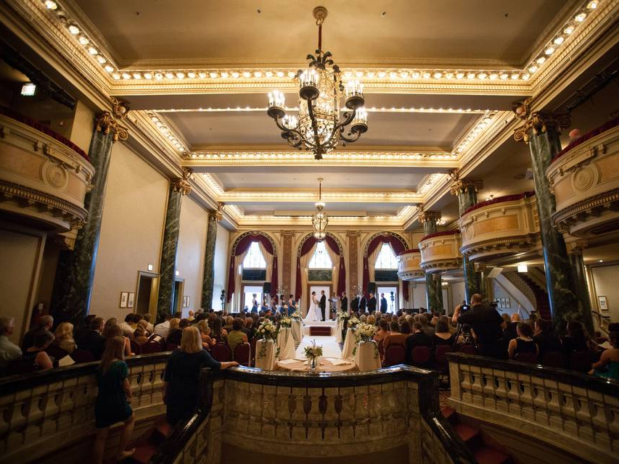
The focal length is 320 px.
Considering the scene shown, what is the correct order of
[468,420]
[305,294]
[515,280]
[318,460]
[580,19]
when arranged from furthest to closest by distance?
[305,294] → [515,280] → [580,19] → [468,420] → [318,460]

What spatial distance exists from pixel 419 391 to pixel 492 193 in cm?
1062

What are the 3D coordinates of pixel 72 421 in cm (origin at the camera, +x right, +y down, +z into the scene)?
(-211, 169, 298)

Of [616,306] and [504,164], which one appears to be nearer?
[504,164]

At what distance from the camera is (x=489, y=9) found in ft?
16.2

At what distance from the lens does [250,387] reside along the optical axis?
278 centimetres

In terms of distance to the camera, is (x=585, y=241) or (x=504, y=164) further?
(x=504, y=164)

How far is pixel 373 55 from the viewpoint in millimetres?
5988

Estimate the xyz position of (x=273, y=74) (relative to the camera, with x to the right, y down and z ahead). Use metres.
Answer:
(-0.69, -3.04, 6.27)

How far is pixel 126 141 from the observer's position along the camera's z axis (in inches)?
306

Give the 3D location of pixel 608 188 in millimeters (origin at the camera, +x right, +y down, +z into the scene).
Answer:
(3920, -566, 4073)

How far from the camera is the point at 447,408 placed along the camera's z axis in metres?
3.83

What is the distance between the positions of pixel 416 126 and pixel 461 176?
7.65ft

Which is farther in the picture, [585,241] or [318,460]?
[585,241]

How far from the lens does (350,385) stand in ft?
8.49

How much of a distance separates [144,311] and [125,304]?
2.30 metres

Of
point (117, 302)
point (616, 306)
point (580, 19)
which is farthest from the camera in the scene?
point (616, 306)

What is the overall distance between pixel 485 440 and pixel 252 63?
6807 millimetres

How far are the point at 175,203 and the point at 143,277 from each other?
232 centimetres

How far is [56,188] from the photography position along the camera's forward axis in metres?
4.68

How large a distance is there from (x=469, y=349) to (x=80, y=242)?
21.5 feet

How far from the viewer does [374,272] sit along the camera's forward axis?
55.4ft

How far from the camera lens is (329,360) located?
20.8 feet
